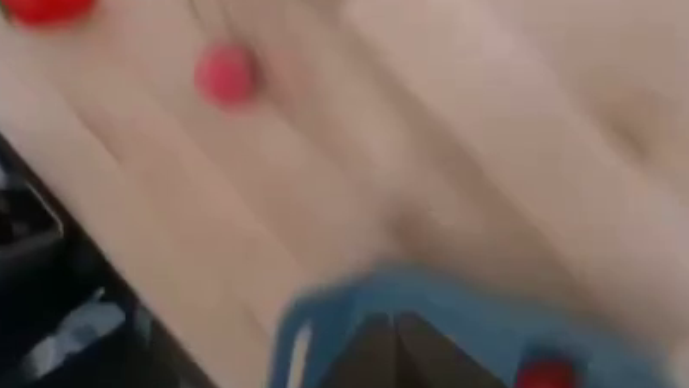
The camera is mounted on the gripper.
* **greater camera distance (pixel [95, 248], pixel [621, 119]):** pixel [95, 248]
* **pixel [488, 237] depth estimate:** 23.0 centimeters
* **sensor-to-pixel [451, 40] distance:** 21.9 centimeters
